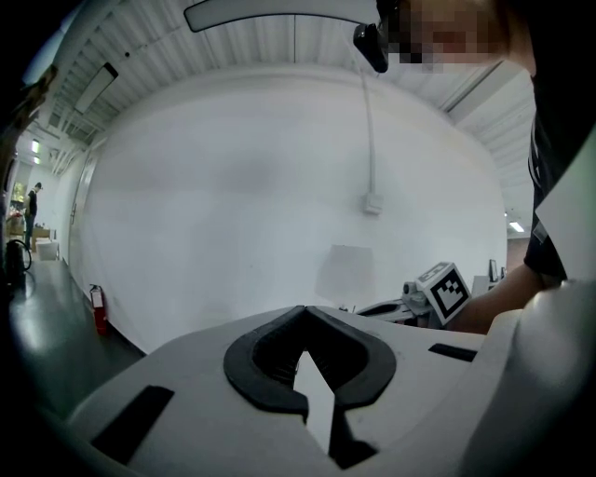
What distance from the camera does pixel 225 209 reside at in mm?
632

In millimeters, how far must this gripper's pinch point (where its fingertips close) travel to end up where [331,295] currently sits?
324

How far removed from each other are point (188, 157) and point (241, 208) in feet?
1.72

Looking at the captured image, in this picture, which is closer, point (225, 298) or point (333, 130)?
point (225, 298)

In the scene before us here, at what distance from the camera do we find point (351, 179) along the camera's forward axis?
0.65 m

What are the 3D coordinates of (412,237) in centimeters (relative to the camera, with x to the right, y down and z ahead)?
(58.1, -0.4, 63.6)

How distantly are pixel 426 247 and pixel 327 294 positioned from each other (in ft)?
2.20

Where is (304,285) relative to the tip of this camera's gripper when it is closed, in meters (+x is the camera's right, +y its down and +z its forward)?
(0.001, 0.162, 0.506)

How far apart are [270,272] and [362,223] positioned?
486mm

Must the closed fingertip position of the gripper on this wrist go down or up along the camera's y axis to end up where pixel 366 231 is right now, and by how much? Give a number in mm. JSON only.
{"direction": "up", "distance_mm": 83}

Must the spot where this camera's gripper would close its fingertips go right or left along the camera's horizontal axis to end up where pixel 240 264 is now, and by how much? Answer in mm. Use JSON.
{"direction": "left", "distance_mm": 293}

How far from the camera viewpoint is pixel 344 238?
2.065 ft

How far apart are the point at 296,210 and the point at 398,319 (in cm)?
55.4

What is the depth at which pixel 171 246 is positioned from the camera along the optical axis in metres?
0.62

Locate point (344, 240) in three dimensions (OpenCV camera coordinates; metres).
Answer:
(0.192, 0.014, 0.629)

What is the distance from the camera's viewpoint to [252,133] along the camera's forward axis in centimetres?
65.7

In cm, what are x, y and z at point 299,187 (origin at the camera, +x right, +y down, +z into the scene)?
(-1.3, -23.5, 64.0)

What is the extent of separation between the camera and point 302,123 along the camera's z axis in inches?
26.09

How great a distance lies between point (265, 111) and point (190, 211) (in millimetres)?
727

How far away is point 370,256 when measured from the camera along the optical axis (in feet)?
1.41

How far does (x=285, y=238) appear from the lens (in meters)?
0.63

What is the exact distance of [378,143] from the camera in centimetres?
66.4

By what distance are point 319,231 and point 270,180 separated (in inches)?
13.38
